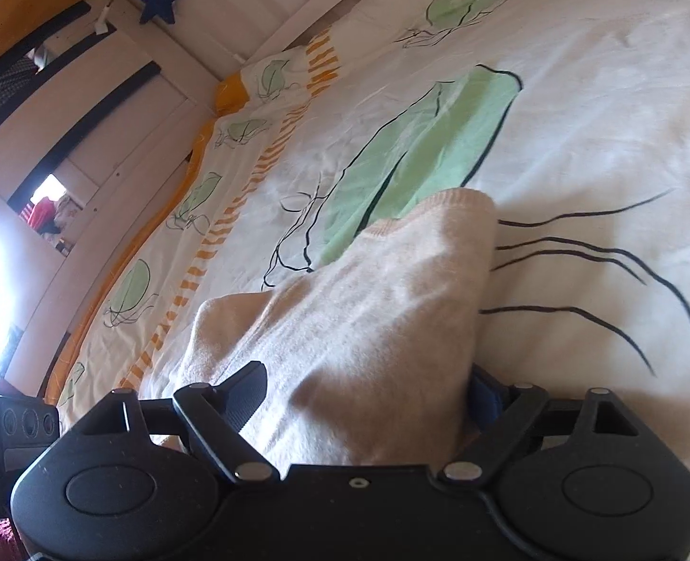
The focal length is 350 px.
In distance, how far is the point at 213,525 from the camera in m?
0.042

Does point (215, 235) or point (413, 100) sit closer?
point (413, 100)

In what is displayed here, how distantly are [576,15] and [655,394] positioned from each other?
36.7 cm

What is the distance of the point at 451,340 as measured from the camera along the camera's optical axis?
0.355ft

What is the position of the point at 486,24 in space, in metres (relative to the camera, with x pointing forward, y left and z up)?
(0.376, -0.194, 0.365)

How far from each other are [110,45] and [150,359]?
1156 mm

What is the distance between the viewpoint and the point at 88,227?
2.709 ft

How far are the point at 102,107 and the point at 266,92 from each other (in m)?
0.570

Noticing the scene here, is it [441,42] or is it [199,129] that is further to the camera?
[199,129]

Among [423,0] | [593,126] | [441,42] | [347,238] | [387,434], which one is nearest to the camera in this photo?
[387,434]

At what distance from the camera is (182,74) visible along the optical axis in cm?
106.5

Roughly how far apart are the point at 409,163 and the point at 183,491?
0.261 meters

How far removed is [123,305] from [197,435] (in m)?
0.700

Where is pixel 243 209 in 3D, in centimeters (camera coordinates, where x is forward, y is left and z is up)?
(58.4, 17.4, 12.1)

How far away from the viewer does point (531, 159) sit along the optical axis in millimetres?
168

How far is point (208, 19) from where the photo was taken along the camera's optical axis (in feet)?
3.094

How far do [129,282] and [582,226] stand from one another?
782 millimetres

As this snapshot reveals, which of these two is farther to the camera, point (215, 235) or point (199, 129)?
point (199, 129)

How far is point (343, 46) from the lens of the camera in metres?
0.743

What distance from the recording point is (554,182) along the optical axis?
0.146 m

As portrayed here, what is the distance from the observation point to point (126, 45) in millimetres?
893

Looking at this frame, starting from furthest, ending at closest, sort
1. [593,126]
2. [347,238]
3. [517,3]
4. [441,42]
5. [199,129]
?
[199,129], [441,42], [517,3], [347,238], [593,126]

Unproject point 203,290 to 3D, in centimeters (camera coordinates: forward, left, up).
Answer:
(49.5, 20.8, -1.4)
